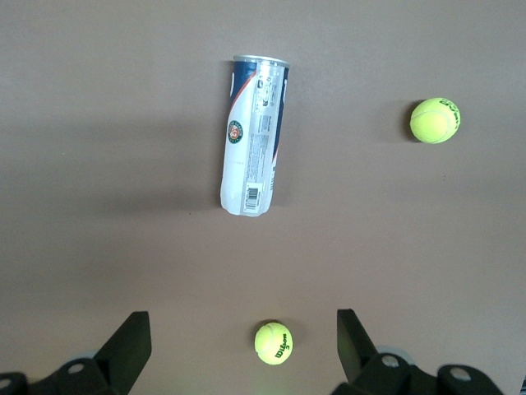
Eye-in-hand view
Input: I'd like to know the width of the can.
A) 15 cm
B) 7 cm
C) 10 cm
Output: B
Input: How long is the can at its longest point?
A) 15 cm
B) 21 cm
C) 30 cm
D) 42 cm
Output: B
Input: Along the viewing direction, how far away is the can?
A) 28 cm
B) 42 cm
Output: B
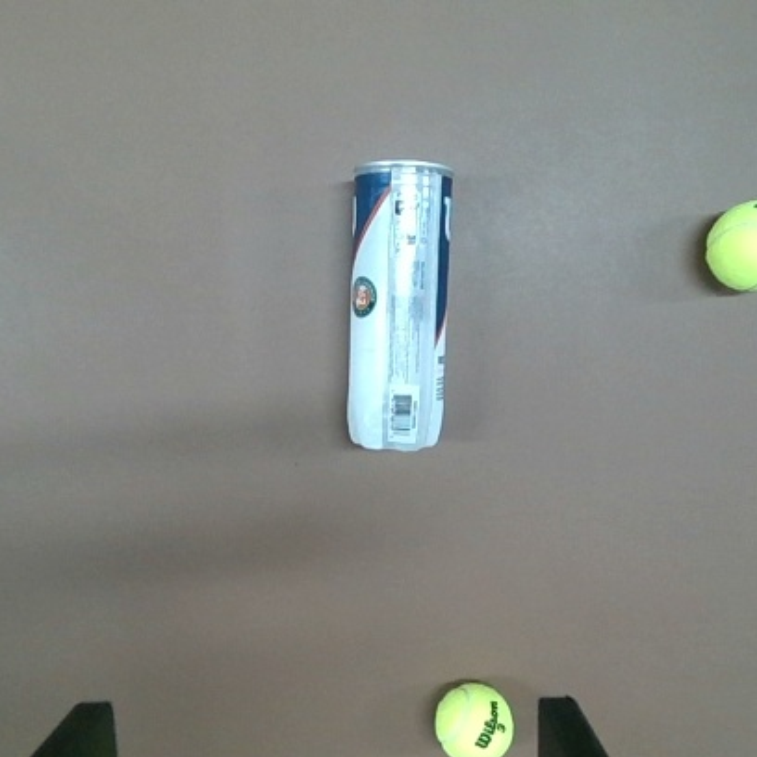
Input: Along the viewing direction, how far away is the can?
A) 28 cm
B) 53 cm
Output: B
